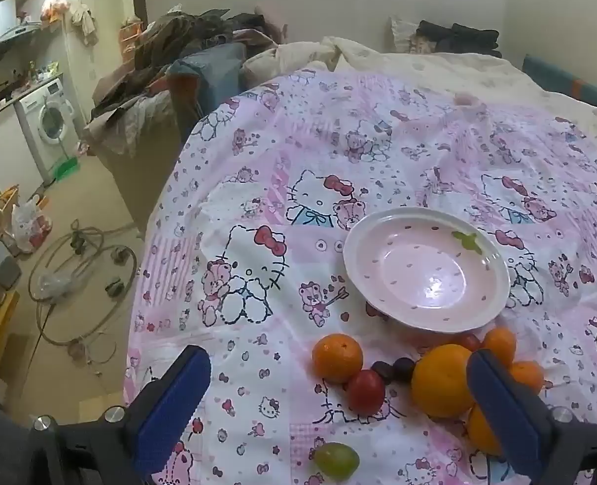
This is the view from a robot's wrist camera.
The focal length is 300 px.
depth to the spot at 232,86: 645 mm
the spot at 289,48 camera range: 867 mm
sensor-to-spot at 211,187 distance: 448 mm
